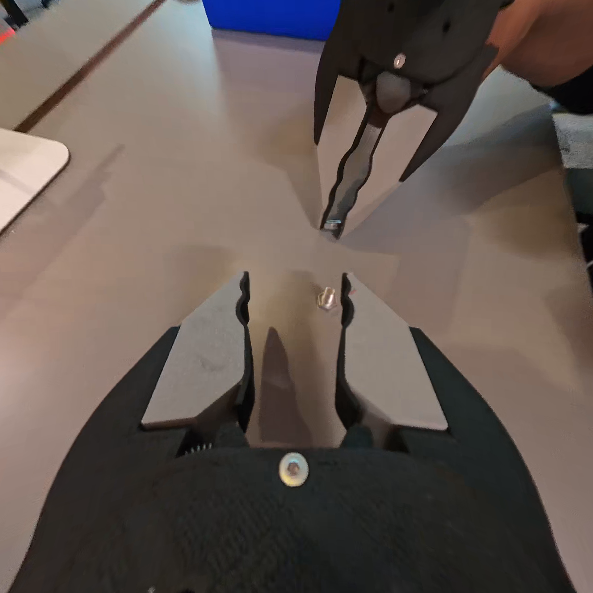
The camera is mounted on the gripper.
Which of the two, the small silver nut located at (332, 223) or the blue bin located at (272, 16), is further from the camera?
the blue bin
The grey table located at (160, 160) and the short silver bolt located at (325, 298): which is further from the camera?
the grey table
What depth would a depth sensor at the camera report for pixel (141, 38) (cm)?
36.9 centimetres
